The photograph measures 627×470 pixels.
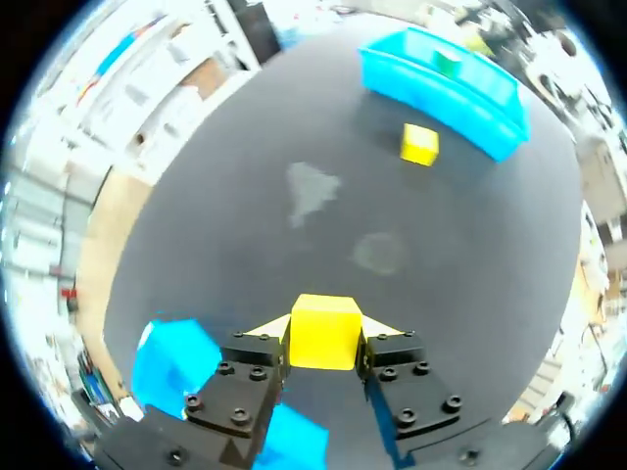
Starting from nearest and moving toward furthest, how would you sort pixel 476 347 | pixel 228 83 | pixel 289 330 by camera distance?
1. pixel 289 330
2. pixel 476 347
3. pixel 228 83

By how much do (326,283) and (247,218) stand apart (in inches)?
4.47

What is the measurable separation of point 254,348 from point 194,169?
284 millimetres

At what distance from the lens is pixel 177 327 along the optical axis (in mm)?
169

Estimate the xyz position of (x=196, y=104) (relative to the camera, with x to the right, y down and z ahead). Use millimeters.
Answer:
(-813, -868, 926)

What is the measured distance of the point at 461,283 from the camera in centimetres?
17.7

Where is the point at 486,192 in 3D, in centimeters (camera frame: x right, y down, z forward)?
(20.0, -5.7, 18.9)

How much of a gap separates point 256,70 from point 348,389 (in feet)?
5.643

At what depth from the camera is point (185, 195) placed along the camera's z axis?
244mm

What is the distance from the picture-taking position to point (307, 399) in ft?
0.579

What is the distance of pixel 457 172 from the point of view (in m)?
0.199

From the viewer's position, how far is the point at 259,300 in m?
0.204

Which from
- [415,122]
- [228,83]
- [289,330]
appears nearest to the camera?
[289,330]

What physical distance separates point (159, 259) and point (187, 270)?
0.228 ft

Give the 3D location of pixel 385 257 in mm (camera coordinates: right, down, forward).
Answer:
(61, 17, 195)

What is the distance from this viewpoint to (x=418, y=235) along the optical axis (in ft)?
0.635

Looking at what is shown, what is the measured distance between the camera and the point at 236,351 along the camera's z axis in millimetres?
67

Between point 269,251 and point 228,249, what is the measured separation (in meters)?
0.053

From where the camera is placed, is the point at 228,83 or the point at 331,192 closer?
the point at 331,192

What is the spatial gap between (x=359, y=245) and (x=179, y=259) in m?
0.230

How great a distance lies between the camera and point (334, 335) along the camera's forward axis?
0.091m

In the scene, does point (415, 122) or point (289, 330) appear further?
point (415, 122)
